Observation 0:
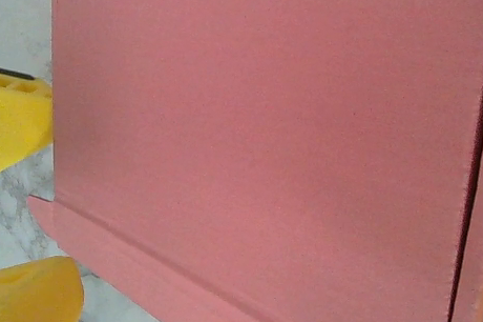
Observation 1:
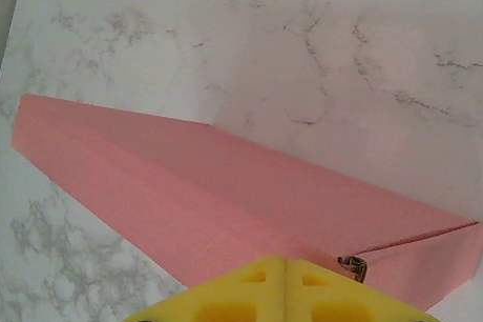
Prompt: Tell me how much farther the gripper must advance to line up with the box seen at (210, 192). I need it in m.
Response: roughly 0.036 m

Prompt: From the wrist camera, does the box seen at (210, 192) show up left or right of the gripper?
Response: left

